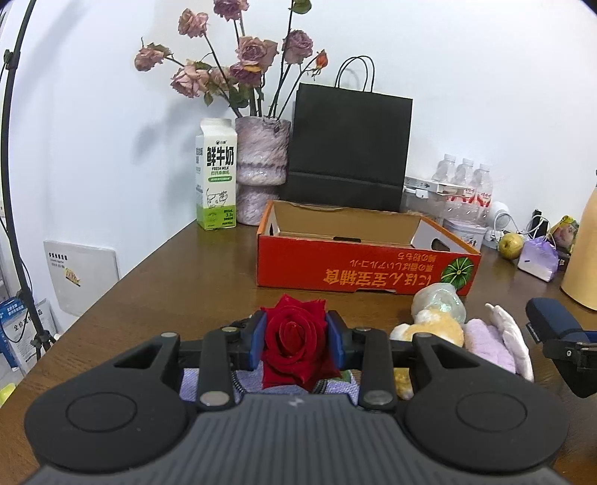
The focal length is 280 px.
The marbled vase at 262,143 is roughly 10.6 cm across.
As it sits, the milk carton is 21.9 cm tall.
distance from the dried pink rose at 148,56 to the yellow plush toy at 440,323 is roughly 65.9 cm
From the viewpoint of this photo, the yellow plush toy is 21.3 cm away.
